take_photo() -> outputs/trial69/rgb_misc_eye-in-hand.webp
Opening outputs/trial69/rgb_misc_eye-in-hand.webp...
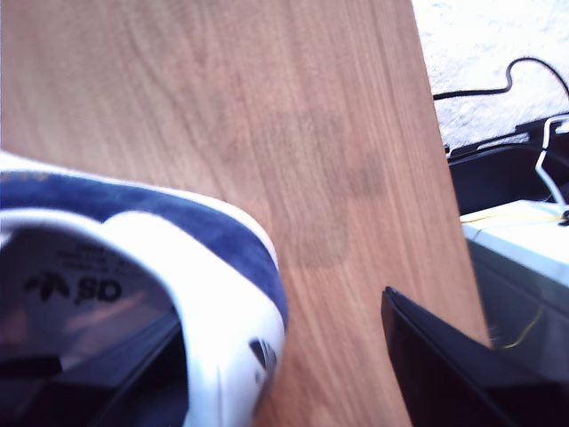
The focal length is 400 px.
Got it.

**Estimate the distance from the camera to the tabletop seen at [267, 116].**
18.0 cm

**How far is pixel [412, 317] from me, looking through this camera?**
10.7 cm

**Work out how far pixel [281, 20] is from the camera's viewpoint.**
17.4 cm

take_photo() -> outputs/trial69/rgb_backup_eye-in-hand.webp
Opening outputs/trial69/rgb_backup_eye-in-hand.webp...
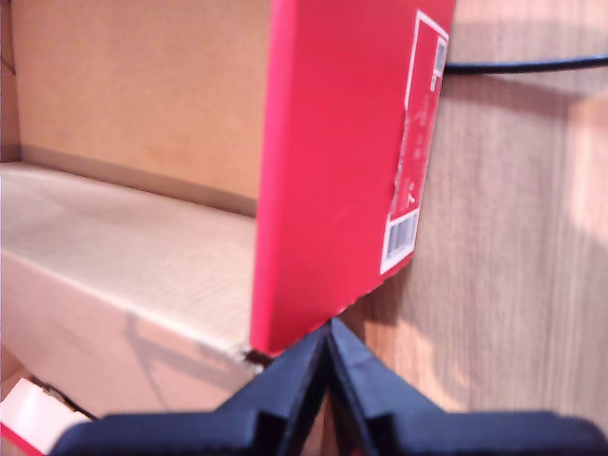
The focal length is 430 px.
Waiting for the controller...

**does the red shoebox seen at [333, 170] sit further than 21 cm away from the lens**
nope

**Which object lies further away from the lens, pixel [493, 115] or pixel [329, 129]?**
pixel [493, 115]

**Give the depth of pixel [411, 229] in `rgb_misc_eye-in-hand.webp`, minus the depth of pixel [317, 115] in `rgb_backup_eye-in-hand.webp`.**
9.1 cm

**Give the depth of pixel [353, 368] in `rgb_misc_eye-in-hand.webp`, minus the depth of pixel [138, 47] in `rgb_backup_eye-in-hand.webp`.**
-5.0 cm

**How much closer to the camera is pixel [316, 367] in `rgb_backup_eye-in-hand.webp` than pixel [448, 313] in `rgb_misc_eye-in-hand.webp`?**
9.2 cm

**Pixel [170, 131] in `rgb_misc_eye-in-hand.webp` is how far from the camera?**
18.0 cm

